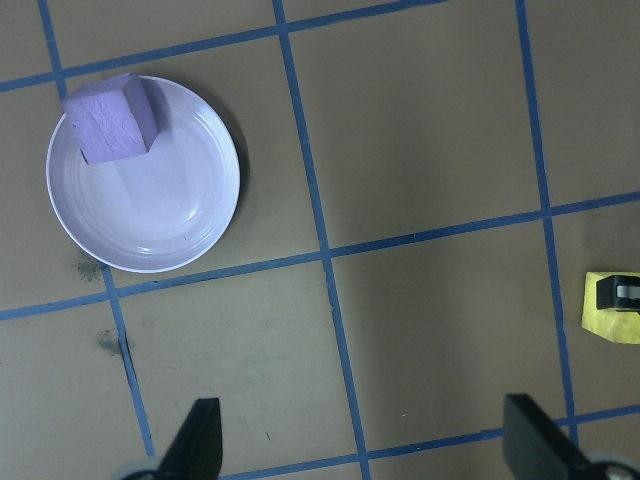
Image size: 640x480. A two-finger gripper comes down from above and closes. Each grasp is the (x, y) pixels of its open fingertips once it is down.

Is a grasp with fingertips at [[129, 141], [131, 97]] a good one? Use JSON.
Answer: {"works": false, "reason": "too_narrow"}

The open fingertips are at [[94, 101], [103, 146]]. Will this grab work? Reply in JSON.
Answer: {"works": false, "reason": "too_narrow"}

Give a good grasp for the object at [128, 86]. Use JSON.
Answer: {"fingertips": [[68, 127], [153, 91]]}

